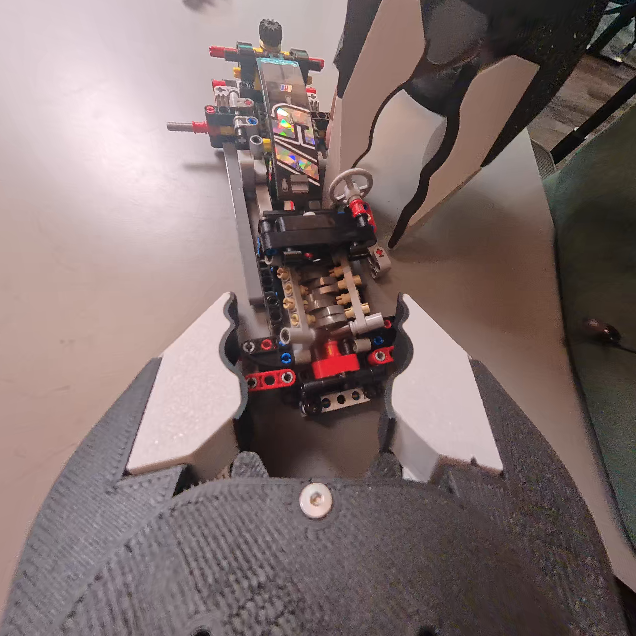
How far would I have to move to get from the point at column 493, row 357 to the desk at column 103, row 240 in a straight line? No need to be exact. Write numbers in words. -> Two hundred fifty-four millimetres
Say which is more distant from the camera: the lego chassis at column 303, row 240 or the desk at column 103, row 240. -> The desk
I want to know how far the point at column 456, row 463 is from the camera. No need to be exact. Write numbers in words. -> Sixty millimetres
